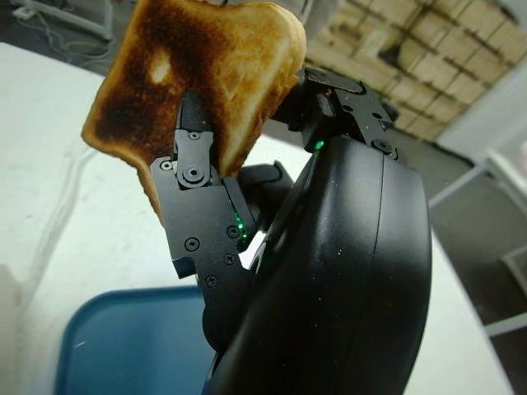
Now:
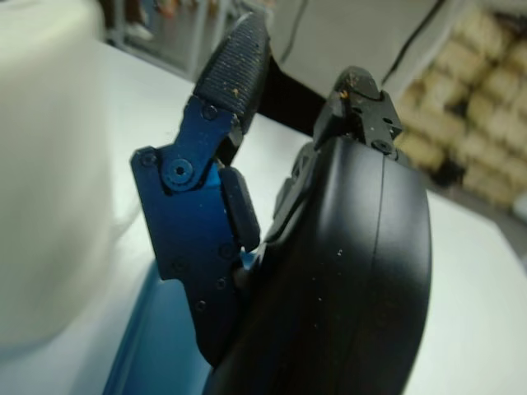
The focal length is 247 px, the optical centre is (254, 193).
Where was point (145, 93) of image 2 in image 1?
[35, 108]
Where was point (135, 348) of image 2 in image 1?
out of view
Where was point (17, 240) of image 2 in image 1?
out of view
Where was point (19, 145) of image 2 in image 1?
out of view
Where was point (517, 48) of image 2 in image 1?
out of view
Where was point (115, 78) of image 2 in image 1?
out of view
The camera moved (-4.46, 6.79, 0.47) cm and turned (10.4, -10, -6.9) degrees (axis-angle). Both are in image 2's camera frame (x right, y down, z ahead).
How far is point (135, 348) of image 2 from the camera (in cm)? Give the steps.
In image 1: out of view, so can't triangulate
Depth ≈ 13.2 cm
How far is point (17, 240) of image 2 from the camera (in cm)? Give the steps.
In image 1: out of view, so can't triangulate
Depth ≈ 8.6 cm
